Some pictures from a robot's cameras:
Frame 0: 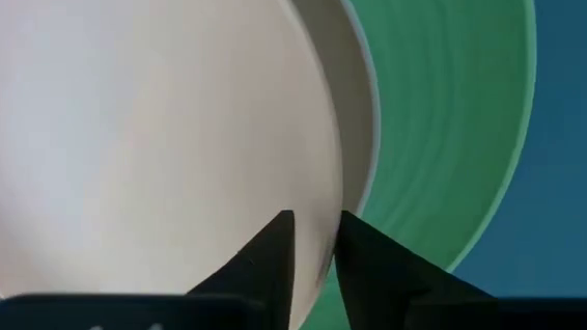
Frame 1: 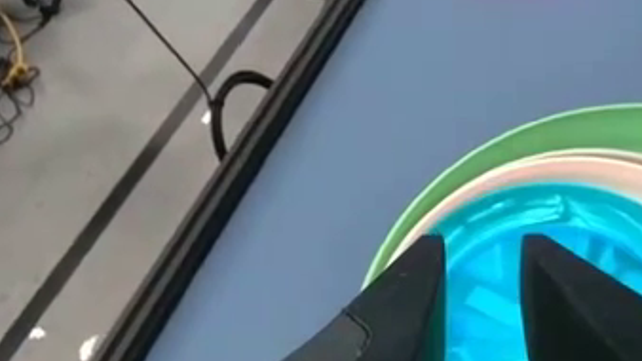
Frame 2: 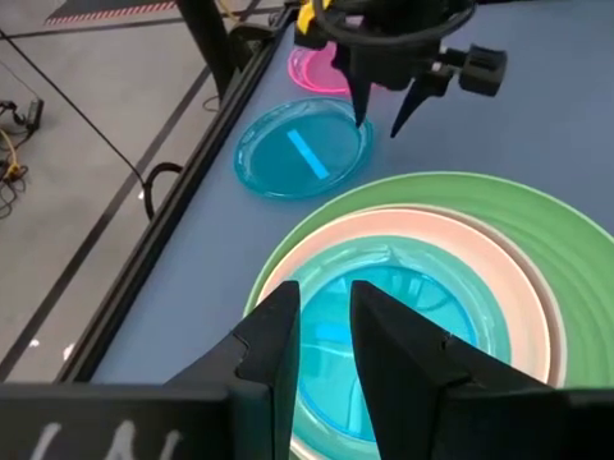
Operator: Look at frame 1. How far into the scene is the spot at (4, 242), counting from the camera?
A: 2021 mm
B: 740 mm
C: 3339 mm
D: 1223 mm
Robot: A
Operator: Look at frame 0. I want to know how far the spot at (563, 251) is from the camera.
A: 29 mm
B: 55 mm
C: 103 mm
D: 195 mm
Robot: D
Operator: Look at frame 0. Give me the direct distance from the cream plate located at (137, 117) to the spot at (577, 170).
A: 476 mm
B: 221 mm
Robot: B
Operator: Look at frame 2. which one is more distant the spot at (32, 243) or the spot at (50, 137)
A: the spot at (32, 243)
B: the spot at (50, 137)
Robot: B
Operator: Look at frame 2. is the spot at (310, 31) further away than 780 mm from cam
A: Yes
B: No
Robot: B
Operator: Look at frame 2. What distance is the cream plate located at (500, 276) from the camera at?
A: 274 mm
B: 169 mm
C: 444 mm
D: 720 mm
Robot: A
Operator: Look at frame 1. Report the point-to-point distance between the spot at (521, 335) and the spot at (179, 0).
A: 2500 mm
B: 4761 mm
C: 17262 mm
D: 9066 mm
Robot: A
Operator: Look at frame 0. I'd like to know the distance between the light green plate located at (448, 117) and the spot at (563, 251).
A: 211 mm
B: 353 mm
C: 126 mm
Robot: C
